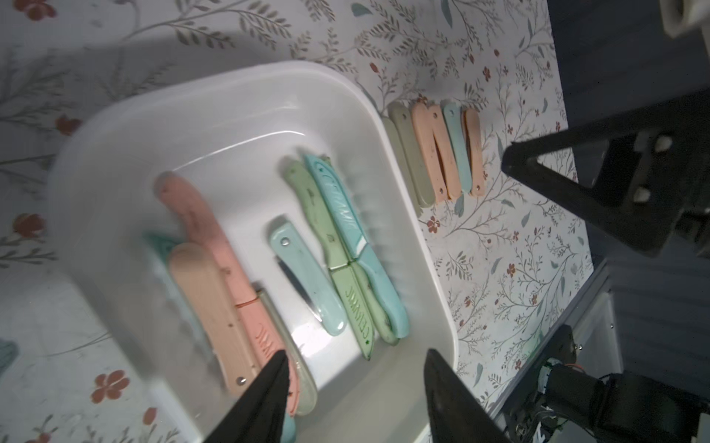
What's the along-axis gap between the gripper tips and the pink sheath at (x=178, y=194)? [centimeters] 8.0 cm
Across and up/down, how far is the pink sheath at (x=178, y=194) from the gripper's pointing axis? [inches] left by 4.2 in and up by 1.3 in
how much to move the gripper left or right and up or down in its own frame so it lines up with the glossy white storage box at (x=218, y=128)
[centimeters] left by 8.3 cm and up by 6.7 cm
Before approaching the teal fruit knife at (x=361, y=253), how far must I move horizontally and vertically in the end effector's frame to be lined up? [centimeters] right by 0.5 cm and down by 2.9 cm
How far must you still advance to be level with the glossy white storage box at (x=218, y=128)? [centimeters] 9.7 cm
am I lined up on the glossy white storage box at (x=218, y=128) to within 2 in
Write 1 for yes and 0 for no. 0
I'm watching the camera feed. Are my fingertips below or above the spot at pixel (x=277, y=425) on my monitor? above
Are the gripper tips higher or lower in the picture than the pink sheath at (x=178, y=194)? lower
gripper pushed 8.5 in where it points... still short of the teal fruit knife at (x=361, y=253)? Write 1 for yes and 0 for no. 0
